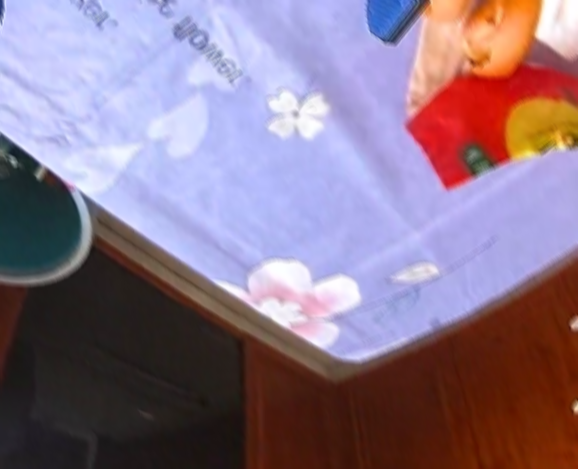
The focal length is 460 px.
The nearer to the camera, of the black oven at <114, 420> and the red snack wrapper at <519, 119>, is the red snack wrapper.
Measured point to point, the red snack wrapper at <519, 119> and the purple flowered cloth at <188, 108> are 0.193 m apart.
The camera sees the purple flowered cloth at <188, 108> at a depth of 0.259 m.
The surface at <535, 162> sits 0.332 m from the camera.
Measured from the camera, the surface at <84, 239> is 0.402 m away.
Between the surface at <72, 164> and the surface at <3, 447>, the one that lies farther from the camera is the surface at <3, 447>.
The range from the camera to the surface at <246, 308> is 1.251 m.
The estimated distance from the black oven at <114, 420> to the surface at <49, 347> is 0.176 m.
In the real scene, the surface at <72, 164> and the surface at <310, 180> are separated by 0.163 m, point to point.
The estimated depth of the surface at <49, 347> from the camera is 0.677 m.
